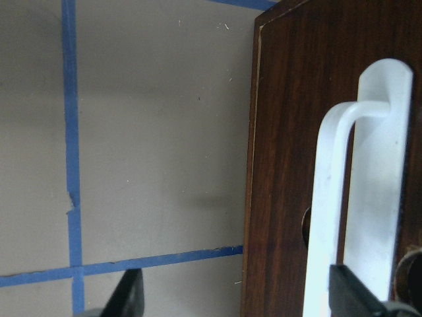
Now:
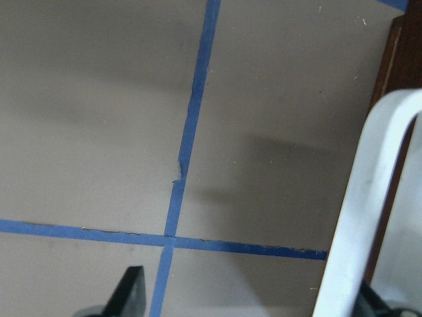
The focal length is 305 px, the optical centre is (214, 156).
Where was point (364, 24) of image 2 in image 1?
[228, 29]
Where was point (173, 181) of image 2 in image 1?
[67, 213]
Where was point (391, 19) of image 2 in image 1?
[253, 20]
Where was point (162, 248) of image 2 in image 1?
[71, 279]
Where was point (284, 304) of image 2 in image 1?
[212, 304]
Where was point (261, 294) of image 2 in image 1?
[186, 300]
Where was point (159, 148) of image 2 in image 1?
[44, 183]
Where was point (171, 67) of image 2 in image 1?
[38, 103]
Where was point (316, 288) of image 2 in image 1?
[240, 282]
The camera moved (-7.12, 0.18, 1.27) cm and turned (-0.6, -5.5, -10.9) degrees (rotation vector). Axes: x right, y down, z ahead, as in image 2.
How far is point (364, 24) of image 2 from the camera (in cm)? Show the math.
In image 1: (228, 29)
Lens distortion: small
With the camera's turn undone = (228, 29) rotated by (0.6, 5.5, 10.9) degrees = (282, 31)
Disparity in x = 282 − 364 = -82 px
Pixels from centre = 282 − 214 = 68 px
Depth = (focal length × move right − pixels from centre × move ahead) ÷ disparity = (305 × (-7.12) − 68 × 1.27) ÷ (-82) = (-2171.6 − 86.36) ÷ (-82) = -2257.96 ÷ (-82) = 27.5 cm
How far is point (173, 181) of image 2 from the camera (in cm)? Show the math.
In image 1: (67, 213)
Lens distortion: small
With the camera's turn undone = (67, 213) rotated by (0.6, 5.5, 10.9) degrees = (94, 183)
Disparity in x = 94 − 173 = -79 px
Pixels from centre = 94 − 214 = -120 px
Depth = (focal length × move right − pixels from centre × move ahead) ÷ disparity = (305 × (-7.12) − (-120) × 1.27) ÷ (-79) = (-2171.6 − (-152.4)) ÷ (-79) = -2019.2 ÷ (-79) = 25.6 cm
